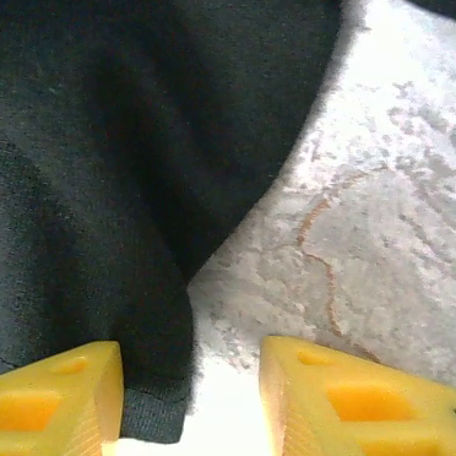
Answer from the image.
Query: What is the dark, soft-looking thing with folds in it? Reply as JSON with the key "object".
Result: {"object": "piece of fabric"}
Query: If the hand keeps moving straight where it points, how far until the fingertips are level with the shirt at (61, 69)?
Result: Close to 0.010 m.
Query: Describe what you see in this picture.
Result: A black piece of cloth lies on a mottled white and grey surface with a brownish vein, with two yellow gripper fingers at the bottom of the view.
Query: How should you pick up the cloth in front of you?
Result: Pinch a fold or edge between your fingers and lift it slowly so it doesn't slip or snag.
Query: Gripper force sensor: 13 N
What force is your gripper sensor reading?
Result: 13 N
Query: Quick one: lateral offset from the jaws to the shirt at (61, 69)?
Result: My estimate is 0.021 m left.
